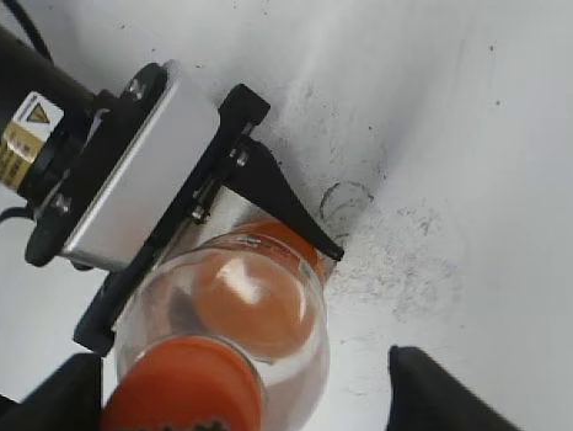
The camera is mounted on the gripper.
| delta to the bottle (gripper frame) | left 0.2 in, then up 0.5 in, then back 0.0 in |
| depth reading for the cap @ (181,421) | 4.2 in |
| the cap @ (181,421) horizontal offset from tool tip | left 0.5 in |
